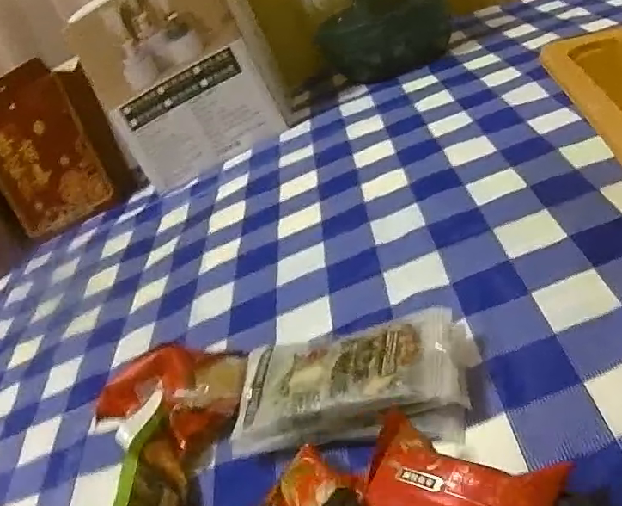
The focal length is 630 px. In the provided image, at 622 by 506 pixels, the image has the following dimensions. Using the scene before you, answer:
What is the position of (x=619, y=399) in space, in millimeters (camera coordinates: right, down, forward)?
(94, 44, 178)

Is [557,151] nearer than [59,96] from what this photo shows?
Yes

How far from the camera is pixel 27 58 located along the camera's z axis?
1.427m

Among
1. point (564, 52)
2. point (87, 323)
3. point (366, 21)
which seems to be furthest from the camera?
point (366, 21)

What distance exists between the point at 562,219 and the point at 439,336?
0.102 m

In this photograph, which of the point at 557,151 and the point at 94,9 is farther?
the point at 94,9

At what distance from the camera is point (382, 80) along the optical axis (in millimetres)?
564

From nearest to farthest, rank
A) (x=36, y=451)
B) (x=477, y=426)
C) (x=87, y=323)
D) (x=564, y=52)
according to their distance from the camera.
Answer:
(x=477, y=426) < (x=564, y=52) < (x=36, y=451) < (x=87, y=323)

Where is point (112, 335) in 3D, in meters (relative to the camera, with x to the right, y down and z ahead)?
(-0.123, 0.046, 0.382)

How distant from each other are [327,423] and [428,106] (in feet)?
1.035

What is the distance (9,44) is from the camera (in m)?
1.402

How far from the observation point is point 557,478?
126 millimetres

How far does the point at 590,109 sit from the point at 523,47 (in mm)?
331

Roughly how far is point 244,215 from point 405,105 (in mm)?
155

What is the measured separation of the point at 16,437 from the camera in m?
0.335

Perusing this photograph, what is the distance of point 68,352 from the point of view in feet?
1.285

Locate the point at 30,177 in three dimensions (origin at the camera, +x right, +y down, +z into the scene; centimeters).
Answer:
(-27.7, -8.0, 58.9)

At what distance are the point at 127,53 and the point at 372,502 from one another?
470mm

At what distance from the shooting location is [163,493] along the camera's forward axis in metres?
0.214

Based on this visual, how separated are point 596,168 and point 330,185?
0.571ft

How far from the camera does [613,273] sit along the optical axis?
0.749 ft

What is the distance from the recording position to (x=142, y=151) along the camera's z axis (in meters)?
0.557

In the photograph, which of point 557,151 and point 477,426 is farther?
point 557,151
